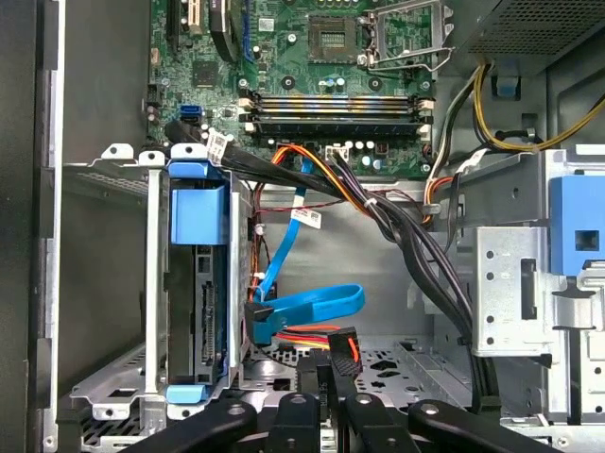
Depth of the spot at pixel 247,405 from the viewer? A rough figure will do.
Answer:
108 millimetres
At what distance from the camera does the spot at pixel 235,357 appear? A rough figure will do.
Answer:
186 millimetres
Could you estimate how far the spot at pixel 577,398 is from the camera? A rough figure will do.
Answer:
174 millimetres
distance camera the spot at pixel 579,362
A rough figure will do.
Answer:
173 millimetres
